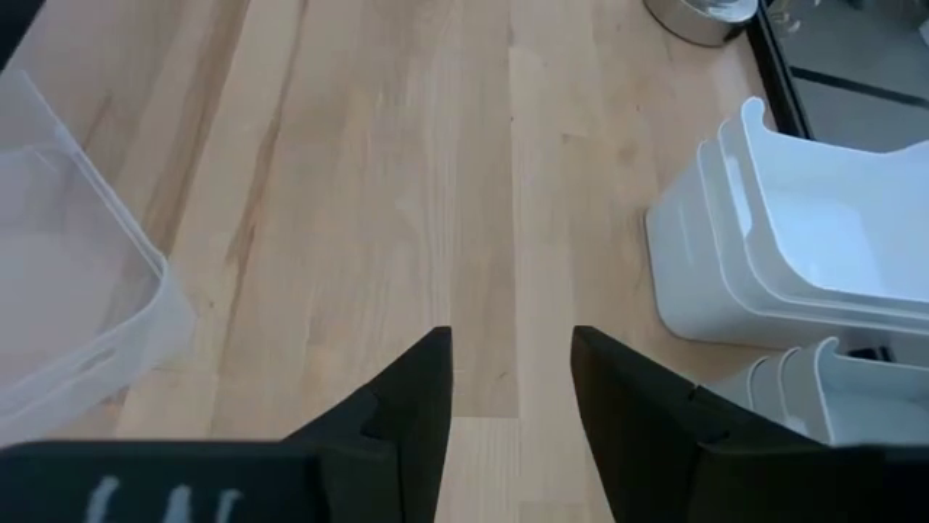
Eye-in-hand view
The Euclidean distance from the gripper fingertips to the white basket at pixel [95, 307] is 29 centimeters.
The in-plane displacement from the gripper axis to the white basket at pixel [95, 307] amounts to 23 centimeters to the left and 7 centimeters down.
